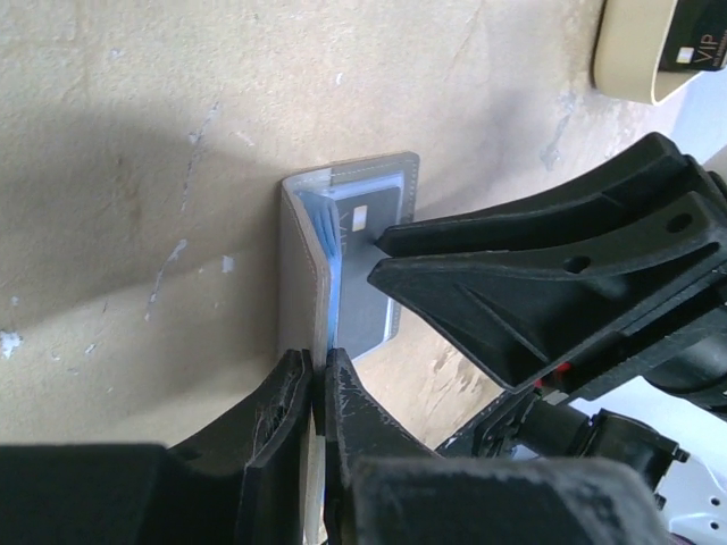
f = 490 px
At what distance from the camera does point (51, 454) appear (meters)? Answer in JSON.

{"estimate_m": 0.032}

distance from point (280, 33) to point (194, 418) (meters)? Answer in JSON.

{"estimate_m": 0.148}

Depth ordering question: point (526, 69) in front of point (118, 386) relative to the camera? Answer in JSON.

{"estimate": false}

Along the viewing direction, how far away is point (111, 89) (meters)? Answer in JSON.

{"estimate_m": 0.126}

